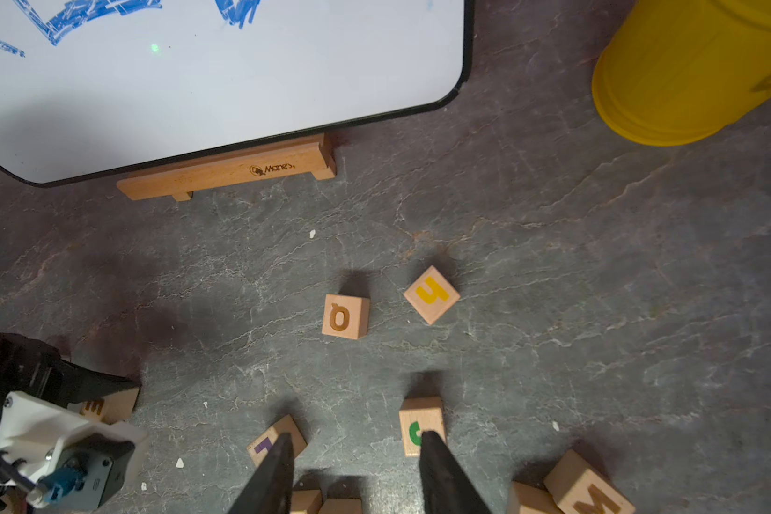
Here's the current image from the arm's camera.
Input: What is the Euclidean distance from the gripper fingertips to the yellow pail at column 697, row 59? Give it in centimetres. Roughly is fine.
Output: 24 cm
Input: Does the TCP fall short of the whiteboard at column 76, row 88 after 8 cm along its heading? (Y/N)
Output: Y
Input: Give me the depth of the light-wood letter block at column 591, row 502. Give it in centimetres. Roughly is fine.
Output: 19 cm
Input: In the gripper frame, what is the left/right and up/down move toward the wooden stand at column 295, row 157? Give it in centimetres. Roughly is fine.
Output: 5 cm left, then 6 cm up
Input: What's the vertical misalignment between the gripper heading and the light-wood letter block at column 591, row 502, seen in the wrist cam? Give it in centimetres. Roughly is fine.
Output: 11 cm down
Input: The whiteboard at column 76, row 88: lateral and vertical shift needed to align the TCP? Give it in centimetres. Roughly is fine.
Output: 20 cm left, then 10 cm up
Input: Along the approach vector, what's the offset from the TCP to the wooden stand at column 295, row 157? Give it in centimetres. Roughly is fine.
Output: 18 cm
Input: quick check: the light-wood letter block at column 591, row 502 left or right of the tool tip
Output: Right
